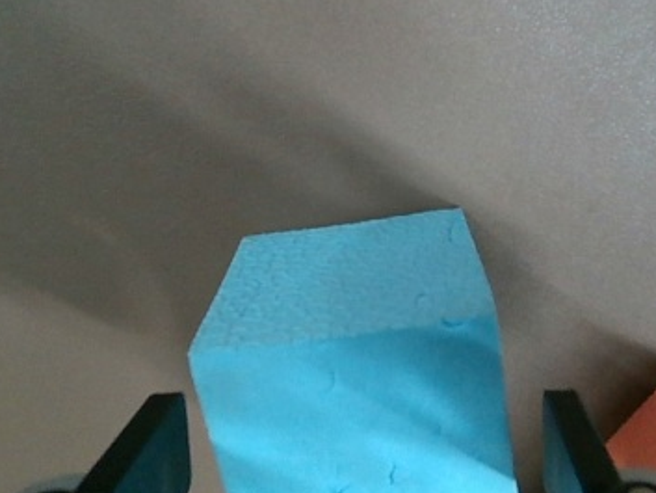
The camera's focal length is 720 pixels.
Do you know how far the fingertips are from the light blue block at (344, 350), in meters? roughly 0.037 meters
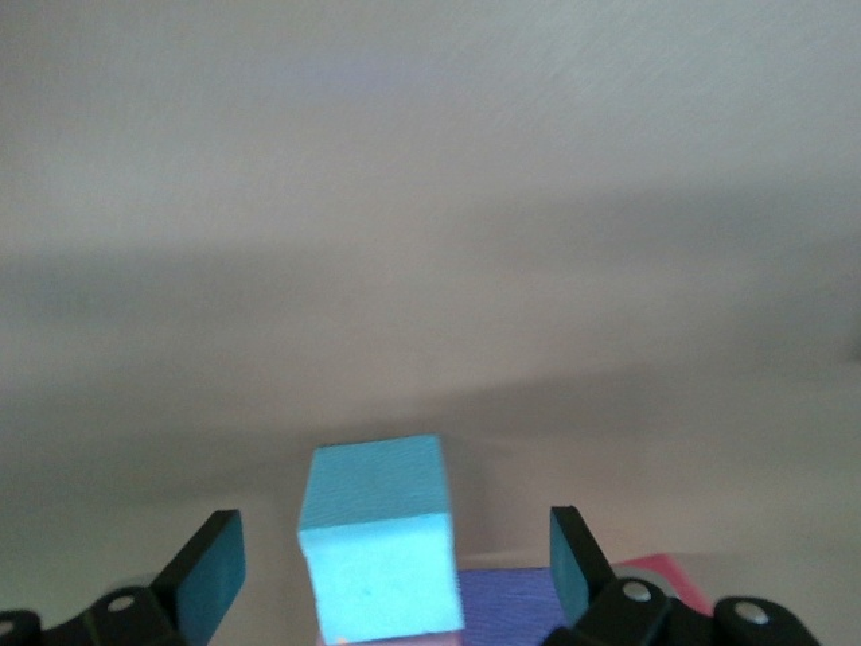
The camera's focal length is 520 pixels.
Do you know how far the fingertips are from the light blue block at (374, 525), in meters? roughly 0.039 meters
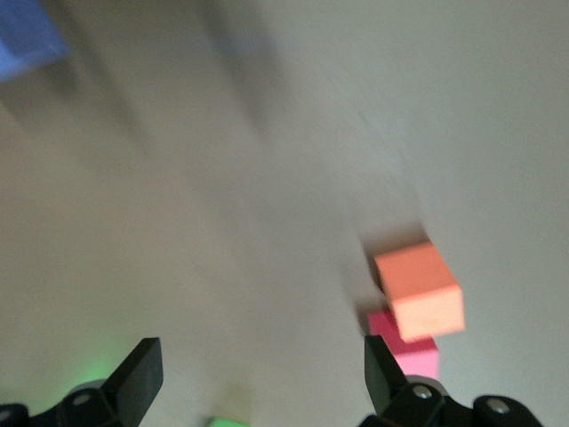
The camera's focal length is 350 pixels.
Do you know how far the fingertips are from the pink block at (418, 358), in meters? roughly 0.255 meters
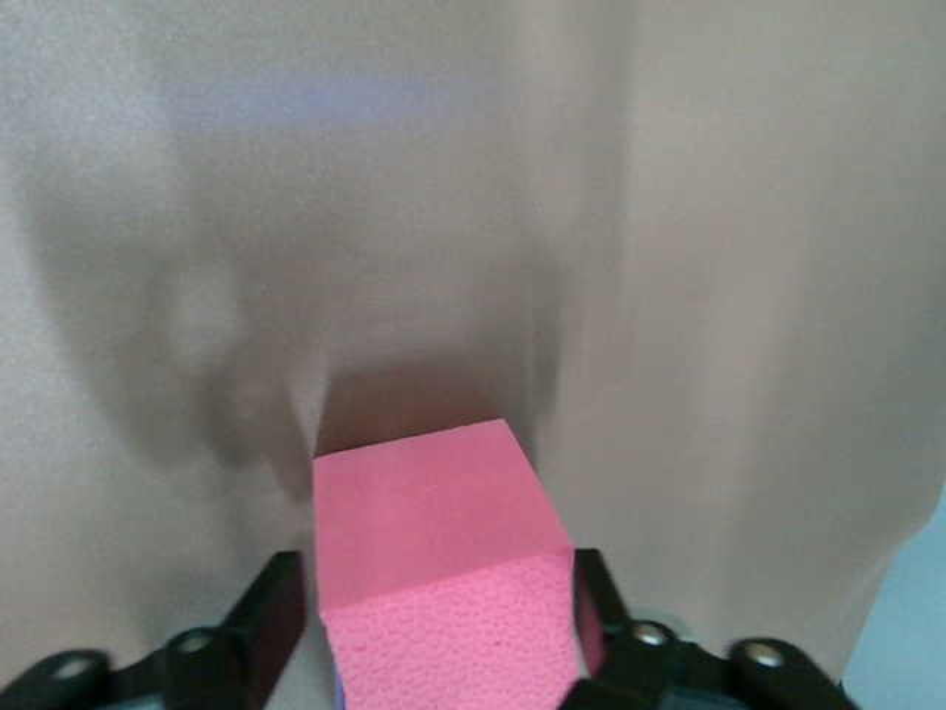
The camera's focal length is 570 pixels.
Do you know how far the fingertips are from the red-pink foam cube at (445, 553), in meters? roughly 0.035 meters
